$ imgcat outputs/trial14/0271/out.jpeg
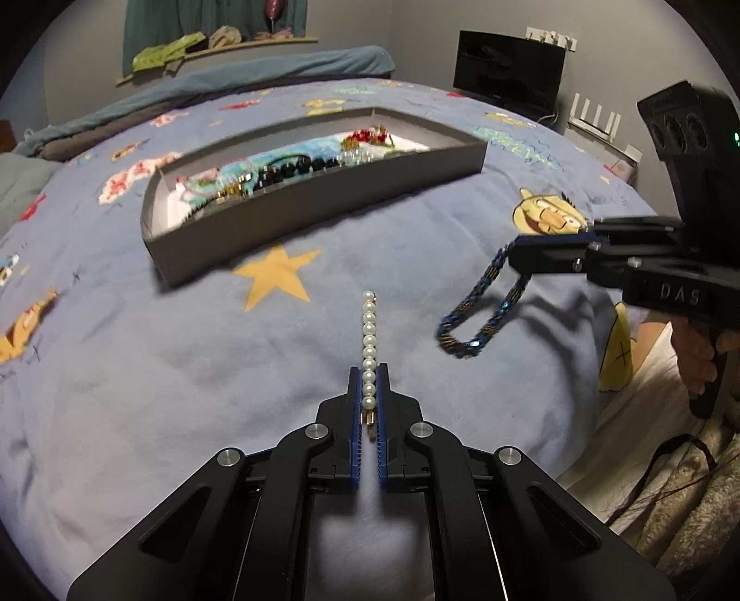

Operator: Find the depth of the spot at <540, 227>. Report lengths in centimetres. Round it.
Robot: 20cm
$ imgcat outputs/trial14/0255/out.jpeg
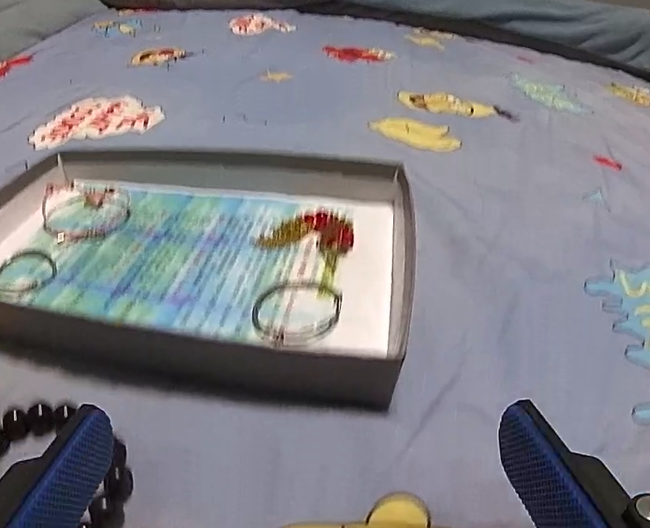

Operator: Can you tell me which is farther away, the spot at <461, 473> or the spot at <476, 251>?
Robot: The spot at <476, 251>
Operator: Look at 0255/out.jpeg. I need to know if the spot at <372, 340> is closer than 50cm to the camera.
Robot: Yes
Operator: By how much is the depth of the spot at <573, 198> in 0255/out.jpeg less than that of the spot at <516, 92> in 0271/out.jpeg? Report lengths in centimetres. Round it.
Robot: 67cm
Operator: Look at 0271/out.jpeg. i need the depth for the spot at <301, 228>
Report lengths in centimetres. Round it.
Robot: 18cm
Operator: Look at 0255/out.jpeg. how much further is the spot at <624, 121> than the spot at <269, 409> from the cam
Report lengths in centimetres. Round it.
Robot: 43cm
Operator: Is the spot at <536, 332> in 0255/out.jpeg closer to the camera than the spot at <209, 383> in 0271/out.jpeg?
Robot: No
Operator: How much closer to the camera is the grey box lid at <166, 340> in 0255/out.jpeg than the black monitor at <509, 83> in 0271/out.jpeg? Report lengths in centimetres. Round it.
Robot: 87cm
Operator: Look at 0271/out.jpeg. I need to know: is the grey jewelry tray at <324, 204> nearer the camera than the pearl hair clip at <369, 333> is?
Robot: No
